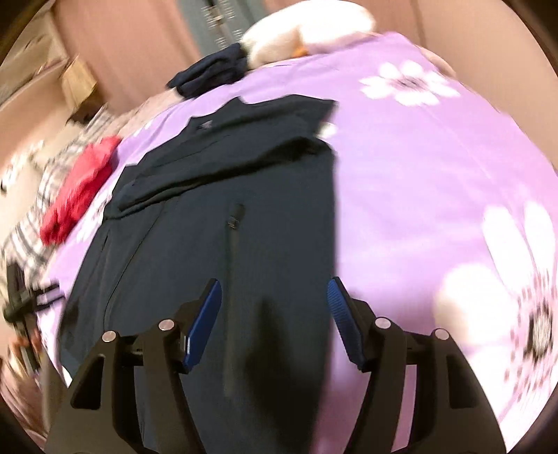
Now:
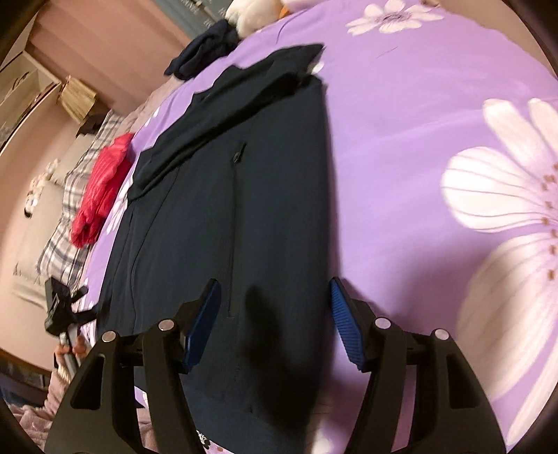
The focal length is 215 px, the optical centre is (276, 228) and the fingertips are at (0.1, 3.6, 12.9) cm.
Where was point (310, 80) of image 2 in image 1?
[322, 149]
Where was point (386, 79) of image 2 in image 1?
[400, 167]
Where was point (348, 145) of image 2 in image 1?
[353, 240]
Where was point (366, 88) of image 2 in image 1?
[380, 174]
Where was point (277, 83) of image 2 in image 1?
[287, 145]
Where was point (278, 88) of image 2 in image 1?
[286, 149]
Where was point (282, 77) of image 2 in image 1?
[293, 140]
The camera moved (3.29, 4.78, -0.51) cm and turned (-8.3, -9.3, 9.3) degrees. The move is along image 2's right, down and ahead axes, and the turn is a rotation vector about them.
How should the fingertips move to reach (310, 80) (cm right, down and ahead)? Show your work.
Match in image 1: (322, 149)
Lens distortion: too large to triangulate
Depth by eye ~ 22.9 cm
Right of the camera ~ 4.4 cm
Down from the camera ~ -19.2 cm
From the fingertips = (right, down, depth) - fingertips = (4.4, -19.2, 22.9) - (0.1, 3.6, 12.9) = (4.3, -22.8, 10.0) cm
Between the fingers? no
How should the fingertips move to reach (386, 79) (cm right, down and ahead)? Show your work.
Match in image 1: (400, 167)
Lens distortion: too large to triangulate
Depth by eye ~ 18.0 cm
Right of the camera ~ 12.7 cm
Down from the camera ~ -17.1 cm
From the fingertips = (right, down, depth) - fingertips = (12.7, -17.1, 18.0) - (0.1, 3.6, 12.9) = (12.6, -20.7, 5.1) cm
Between the fingers? no
